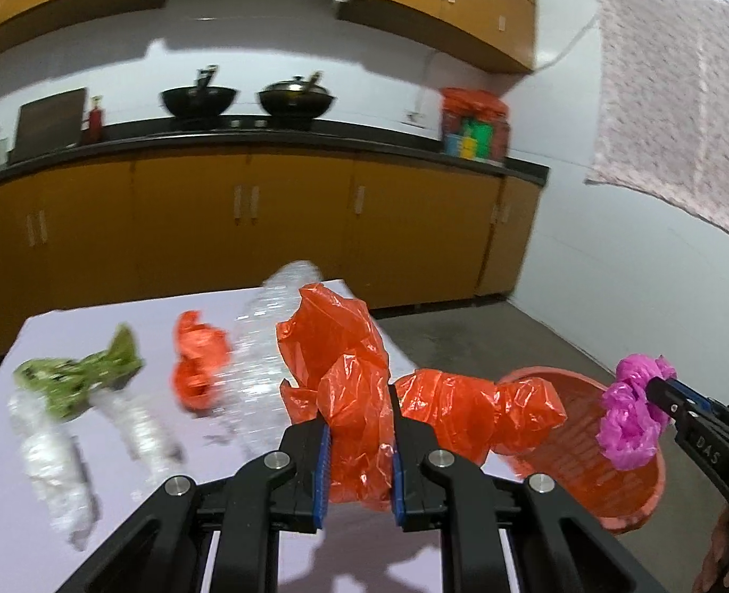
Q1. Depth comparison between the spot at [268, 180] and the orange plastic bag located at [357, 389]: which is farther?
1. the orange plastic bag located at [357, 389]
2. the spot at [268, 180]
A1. 2. the spot at [268, 180]

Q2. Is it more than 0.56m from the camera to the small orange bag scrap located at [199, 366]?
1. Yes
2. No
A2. 2. No

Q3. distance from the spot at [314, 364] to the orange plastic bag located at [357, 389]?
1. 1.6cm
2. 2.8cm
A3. 2. 2.8cm

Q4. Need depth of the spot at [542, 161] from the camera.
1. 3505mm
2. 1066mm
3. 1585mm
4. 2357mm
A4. 3. 1585mm

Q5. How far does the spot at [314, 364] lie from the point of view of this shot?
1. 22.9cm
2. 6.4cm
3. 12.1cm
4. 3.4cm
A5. 3. 12.1cm

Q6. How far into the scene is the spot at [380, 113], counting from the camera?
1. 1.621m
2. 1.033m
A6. 1. 1.621m

